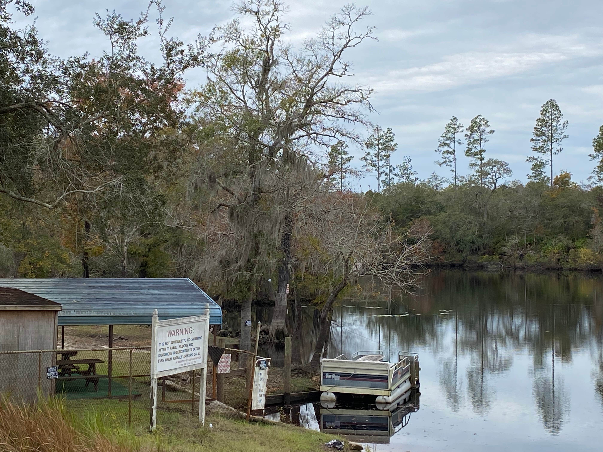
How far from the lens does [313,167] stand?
23.5 metres

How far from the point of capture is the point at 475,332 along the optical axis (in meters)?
32.4

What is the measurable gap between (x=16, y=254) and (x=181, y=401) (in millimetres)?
22825

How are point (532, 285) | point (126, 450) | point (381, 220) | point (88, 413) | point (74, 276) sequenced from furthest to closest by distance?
point (532, 285) > point (381, 220) > point (74, 276) > point (88, 413) > point (126, 450)

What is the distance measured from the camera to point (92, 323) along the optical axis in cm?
1290

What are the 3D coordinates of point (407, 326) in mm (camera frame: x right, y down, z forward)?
(5570, 5278, 33812)

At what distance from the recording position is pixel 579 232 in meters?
74.2

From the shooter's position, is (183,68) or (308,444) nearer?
(308,444)

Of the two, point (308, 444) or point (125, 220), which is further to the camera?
point (125, 220)

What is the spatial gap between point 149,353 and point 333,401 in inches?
222

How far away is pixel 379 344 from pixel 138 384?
16.1 m

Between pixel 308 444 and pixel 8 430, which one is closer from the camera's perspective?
pixel 8 430

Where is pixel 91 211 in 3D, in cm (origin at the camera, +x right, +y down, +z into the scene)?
(-516, -37, 1577)

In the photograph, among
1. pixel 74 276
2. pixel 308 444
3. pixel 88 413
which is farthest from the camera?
pixel 74 276

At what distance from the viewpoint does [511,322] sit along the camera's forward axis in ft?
115

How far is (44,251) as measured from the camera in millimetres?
27719

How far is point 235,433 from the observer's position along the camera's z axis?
409 inches

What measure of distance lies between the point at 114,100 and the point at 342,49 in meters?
11.8

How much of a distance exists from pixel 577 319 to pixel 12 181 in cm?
3078

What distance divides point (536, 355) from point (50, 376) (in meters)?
21.6

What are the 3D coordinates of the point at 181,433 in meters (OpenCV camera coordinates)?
(-1.79, 3.09, 9.52)

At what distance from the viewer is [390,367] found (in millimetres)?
18438

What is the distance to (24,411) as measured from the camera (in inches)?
336
